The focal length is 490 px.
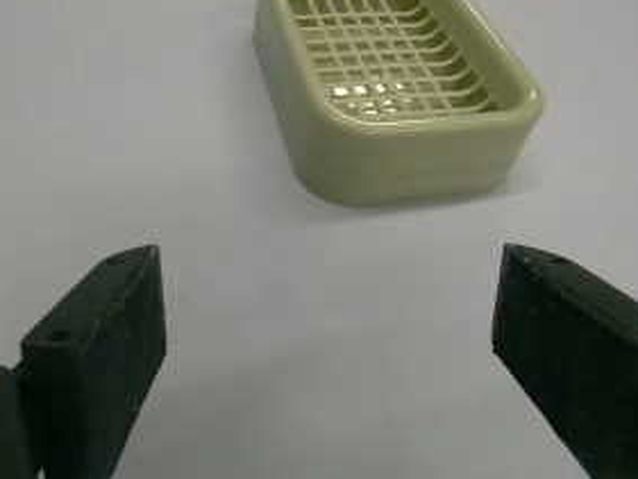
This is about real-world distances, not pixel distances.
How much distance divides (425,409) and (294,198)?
80 millimetres

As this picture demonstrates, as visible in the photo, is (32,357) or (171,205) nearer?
(32,357)

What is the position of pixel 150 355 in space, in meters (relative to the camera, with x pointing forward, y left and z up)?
(0.088, 0.031, -0.021)

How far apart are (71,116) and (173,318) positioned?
0.317ft

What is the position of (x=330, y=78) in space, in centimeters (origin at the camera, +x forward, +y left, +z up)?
(19.2, -0.4, 6.2)

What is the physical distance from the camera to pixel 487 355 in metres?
0.15

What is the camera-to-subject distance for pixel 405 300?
15.4cm

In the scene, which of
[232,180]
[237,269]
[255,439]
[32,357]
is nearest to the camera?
[32,357]

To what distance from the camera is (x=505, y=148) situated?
17.4 centimetres

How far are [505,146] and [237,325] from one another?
0.11 m

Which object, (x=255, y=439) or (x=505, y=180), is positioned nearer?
(x=255, y=439)

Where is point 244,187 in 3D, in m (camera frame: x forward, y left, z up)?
(0.172, 0.027, 0.018)

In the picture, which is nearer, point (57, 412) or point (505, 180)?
point (57, 412)

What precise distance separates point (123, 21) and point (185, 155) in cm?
9.4

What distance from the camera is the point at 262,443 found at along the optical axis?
4.78 inches

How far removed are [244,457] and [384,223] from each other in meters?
0.09

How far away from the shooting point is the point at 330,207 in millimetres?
172

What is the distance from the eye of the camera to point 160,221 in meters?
0.16

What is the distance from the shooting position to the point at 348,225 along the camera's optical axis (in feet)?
0.55

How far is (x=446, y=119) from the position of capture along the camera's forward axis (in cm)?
16.0

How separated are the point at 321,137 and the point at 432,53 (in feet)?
0.27

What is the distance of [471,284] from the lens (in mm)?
161

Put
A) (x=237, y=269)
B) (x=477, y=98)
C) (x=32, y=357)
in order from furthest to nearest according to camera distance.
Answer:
(x=477, y=98), (x=237, y=269), (x=32, y=357)
